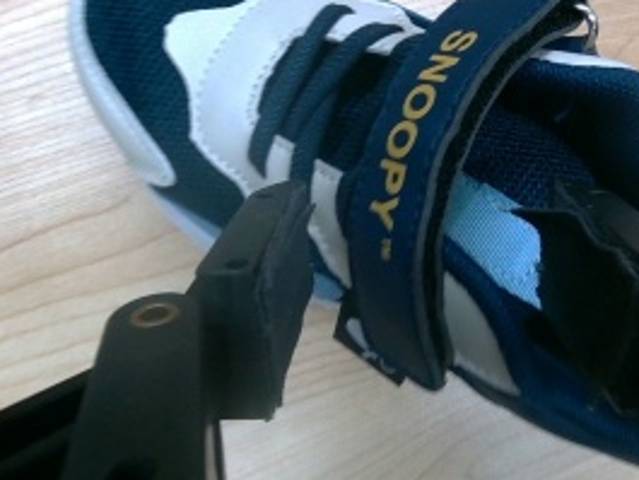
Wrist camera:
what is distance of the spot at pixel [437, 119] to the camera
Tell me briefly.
Approximately 95 mm.
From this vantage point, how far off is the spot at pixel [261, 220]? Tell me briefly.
Close to 92 mm.
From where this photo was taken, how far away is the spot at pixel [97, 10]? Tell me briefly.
Estimated at 144 mm.
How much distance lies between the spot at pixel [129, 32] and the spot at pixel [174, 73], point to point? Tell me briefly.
Around 16 mm.
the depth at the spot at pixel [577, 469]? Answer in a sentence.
The spot at pixel [577, 469] sits about 179 mm away.
